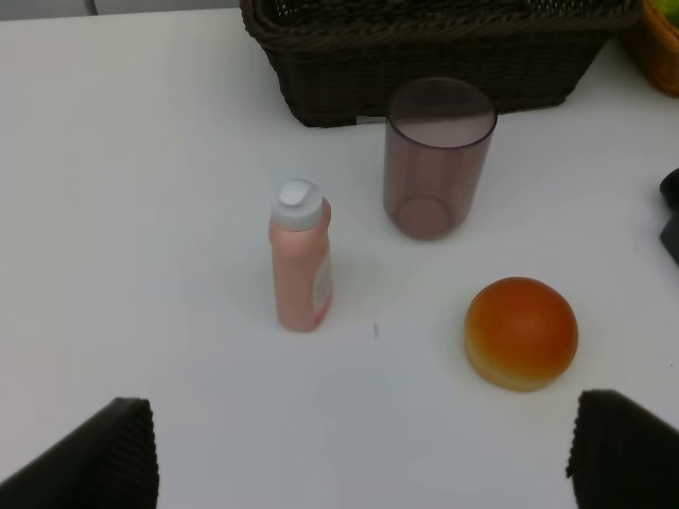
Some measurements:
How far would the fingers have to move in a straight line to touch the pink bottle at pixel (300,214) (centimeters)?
21.5 centimeters
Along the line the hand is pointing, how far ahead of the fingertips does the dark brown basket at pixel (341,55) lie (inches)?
15.0 inches
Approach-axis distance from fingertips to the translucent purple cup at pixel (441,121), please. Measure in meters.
0.315 meters
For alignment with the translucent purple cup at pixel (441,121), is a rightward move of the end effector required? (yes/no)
Yes
